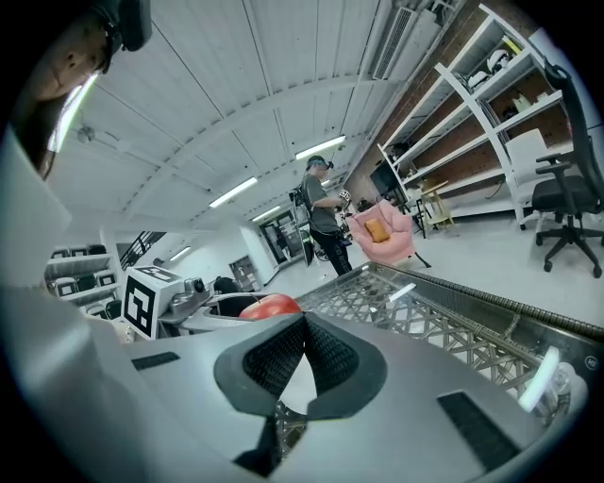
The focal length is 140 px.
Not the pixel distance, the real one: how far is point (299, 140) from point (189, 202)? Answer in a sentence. The distance is about 304 cm.
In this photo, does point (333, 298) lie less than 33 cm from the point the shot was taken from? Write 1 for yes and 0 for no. 0
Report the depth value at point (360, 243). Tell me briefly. Around 153 cm.
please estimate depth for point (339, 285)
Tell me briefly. Around 47 cm.
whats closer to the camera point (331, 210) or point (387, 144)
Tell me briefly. Going with point (331, 210).
